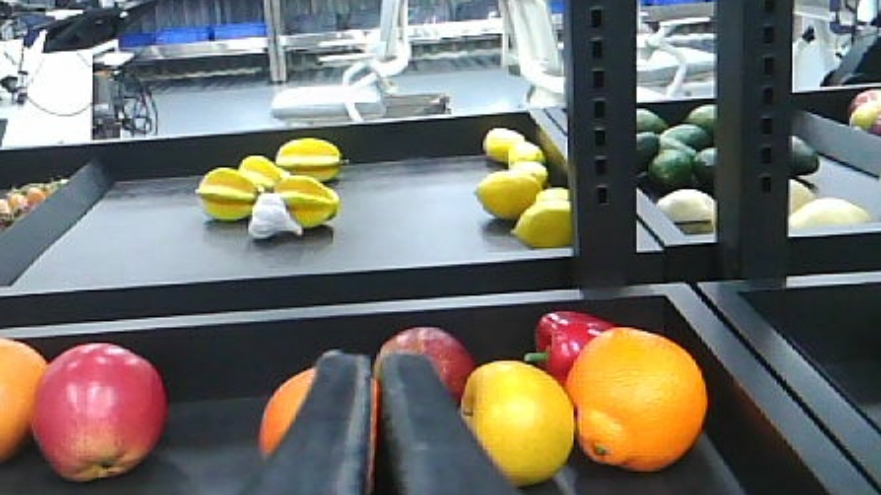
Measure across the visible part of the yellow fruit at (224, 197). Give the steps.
Real size ≈ 7.1 cm
Opposite edges: (215, 218), (237, 172)
Apparent size = sqrt((237 - 215)^2 + (218 - 172)^2) = 51 px
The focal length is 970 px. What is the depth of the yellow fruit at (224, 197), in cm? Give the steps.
Distance from the camera = focal length * real size / apparent size = 970 * 7.1 / 51 = 135.0 cm
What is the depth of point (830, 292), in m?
0.802
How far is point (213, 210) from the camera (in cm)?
133.5
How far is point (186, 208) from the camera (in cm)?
142.5
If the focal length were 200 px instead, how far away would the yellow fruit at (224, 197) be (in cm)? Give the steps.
Distance from the camera = focal length * real size / apparent size = 200 * 7.1 / 51 = 27.8 cm
